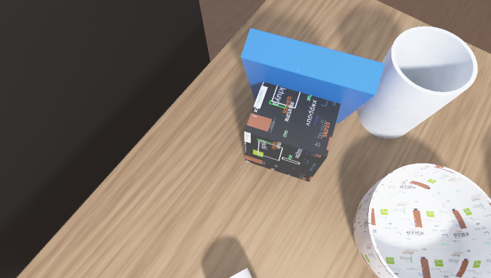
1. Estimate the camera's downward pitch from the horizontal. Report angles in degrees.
68
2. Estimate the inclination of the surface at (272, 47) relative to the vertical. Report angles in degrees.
73
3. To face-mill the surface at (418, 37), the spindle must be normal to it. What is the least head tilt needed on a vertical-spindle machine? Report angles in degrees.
89
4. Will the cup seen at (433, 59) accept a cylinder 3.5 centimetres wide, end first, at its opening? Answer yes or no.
Yes
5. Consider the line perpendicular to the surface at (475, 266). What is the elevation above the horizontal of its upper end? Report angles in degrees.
5
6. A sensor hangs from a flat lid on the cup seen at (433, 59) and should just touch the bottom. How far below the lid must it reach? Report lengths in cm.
10.6
